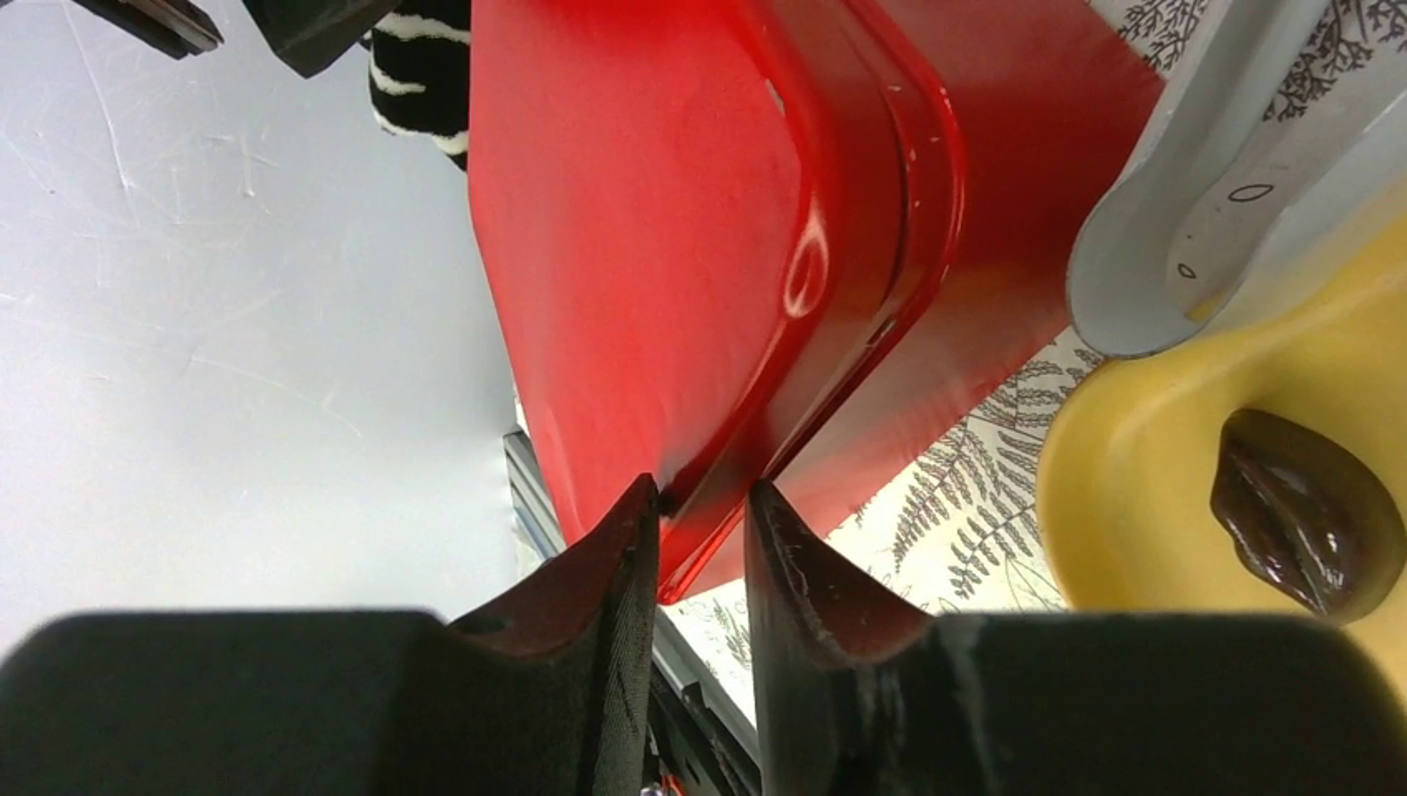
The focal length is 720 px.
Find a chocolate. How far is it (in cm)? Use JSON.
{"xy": [1306, 513], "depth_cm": 10.1}
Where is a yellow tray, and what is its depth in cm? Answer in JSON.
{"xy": [1140, 554], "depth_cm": 13.3}
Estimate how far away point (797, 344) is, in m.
0.10
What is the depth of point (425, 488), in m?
0.63
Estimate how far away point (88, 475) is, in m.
0.50
